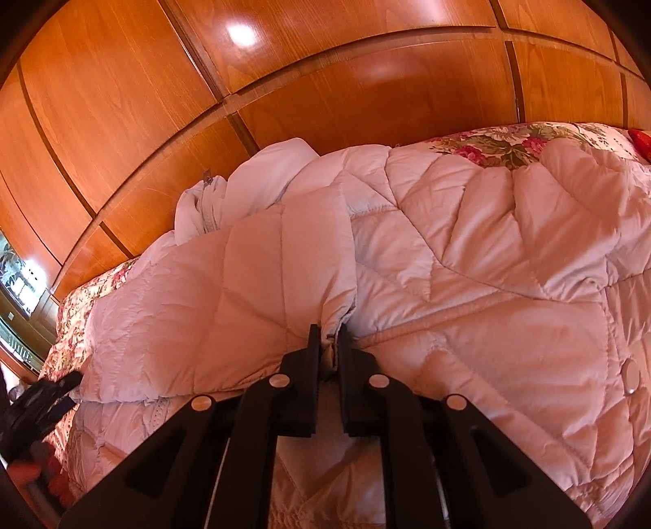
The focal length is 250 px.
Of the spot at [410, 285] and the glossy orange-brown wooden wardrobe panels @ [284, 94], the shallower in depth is the spot at [410, 285].
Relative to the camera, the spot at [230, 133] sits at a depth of 28 cm.
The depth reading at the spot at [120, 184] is 32 cm.
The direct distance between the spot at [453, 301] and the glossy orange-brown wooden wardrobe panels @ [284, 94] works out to 29 cm.
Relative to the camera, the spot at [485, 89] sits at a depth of 21 cm.
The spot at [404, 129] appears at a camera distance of 27 cm.
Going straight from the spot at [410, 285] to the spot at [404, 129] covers 26 cm.
